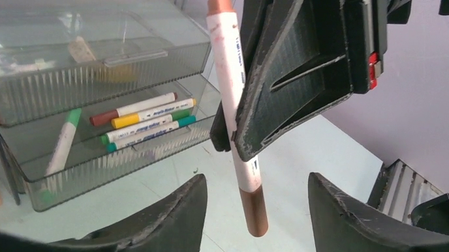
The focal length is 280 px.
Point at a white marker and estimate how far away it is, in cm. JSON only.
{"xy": [124, 121], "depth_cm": 33.6}
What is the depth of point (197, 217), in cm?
12.5
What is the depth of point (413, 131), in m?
0.62
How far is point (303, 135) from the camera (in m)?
0.58
